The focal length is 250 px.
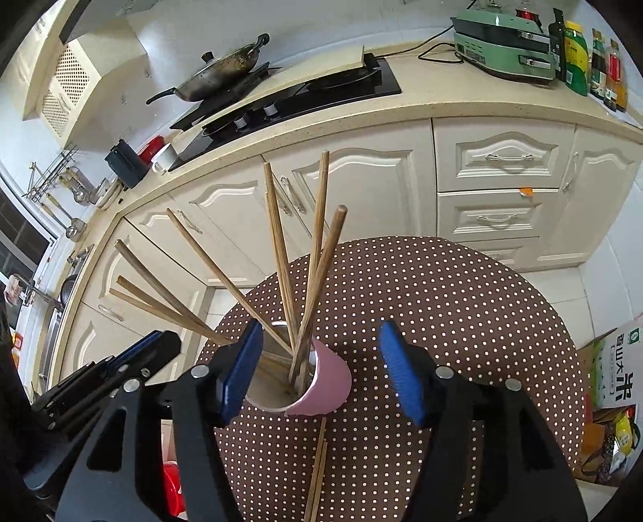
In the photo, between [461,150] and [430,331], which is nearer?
[430,331]

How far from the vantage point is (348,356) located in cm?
27.4

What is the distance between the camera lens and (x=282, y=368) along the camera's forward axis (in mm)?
214

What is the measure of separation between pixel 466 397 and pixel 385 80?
2.149 ft

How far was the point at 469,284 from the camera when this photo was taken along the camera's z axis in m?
0.263

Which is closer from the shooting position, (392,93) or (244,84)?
(392,93)

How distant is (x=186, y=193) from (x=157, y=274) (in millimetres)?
554

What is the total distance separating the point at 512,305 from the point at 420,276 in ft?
0.419

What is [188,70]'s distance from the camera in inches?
29.54

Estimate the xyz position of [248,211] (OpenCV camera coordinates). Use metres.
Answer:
(-0.223, -0.157, 0.735)

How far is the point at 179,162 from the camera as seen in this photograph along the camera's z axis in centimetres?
67.4

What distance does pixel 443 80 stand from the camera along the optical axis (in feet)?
1.343

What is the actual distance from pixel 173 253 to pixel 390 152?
1.051 metres

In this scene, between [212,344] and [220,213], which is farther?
[220,213]

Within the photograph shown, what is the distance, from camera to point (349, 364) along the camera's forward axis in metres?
0.268

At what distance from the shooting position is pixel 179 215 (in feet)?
2.588

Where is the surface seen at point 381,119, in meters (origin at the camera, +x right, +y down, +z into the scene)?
(0.120, -0.281, 0.421)

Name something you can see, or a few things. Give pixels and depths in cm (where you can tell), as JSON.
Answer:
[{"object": "cup", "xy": [321, 385], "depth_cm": 17.7}, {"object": "leaning chopstick", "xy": [321, 281]}]
